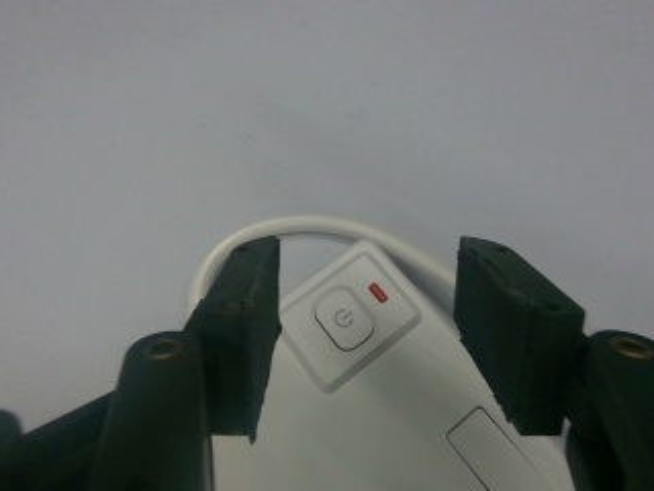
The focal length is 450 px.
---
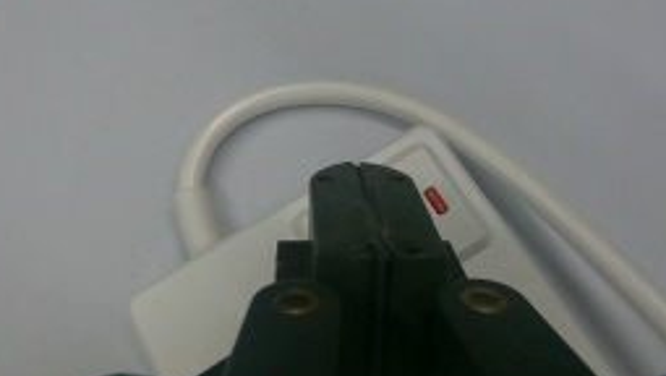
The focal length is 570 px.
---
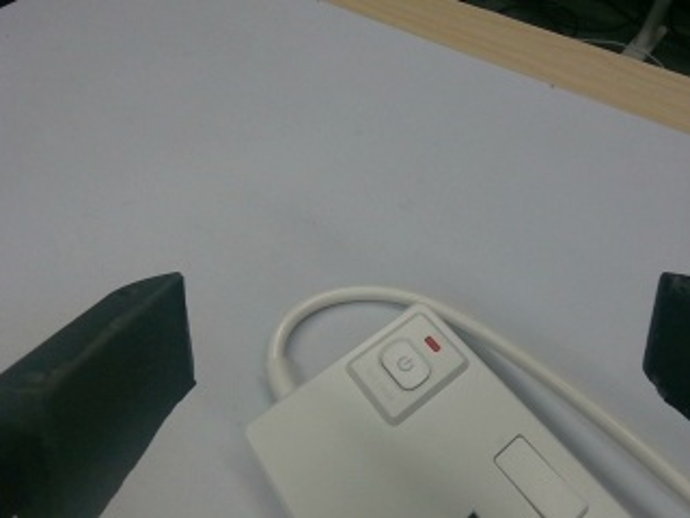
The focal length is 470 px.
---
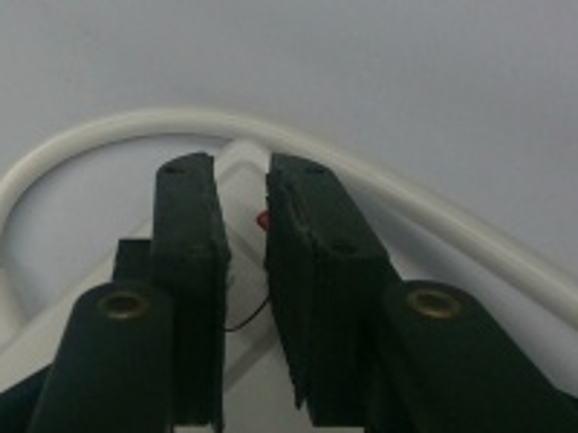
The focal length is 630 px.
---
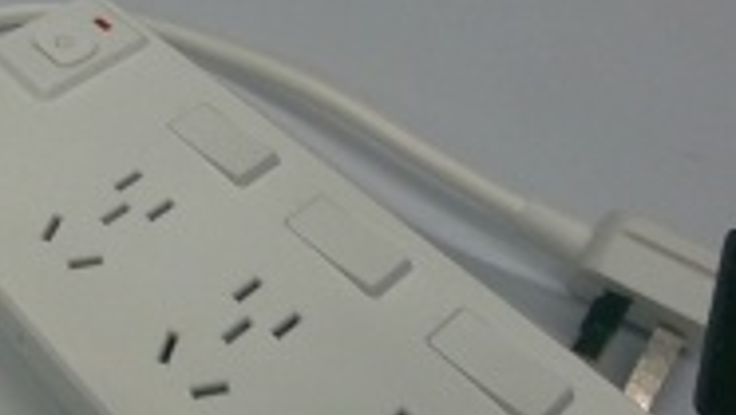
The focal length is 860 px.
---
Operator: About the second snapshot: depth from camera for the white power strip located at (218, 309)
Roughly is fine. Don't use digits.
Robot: One hundred twenty-nine millimetres.
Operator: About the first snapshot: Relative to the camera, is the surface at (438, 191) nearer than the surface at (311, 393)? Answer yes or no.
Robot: No.
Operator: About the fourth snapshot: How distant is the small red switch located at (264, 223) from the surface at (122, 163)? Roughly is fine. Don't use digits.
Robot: Sixty-four millimetres.
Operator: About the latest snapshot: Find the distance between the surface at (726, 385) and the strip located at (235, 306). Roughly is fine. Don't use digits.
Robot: One hundred nineteen millimetres.
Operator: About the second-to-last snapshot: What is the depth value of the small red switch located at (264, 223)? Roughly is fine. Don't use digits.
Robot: Ninety-five millimetres.
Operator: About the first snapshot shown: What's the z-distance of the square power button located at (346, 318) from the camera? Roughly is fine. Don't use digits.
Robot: One hundred thirty-six millimetres.
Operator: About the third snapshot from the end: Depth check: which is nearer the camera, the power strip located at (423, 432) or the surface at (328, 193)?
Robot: The power strip located at (423, 432).
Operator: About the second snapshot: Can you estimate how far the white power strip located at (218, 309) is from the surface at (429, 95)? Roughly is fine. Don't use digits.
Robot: Eighty-six millimetres.
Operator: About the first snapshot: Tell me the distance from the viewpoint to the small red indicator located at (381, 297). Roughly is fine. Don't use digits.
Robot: One hundred thirty-eight millimetres.
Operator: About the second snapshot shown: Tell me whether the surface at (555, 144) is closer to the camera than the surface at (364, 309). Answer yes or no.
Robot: No.
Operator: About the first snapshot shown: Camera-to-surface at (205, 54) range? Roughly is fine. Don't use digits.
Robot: Two hundred twenty-one millimetres.
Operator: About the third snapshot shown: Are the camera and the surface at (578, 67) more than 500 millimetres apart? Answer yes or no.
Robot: No.
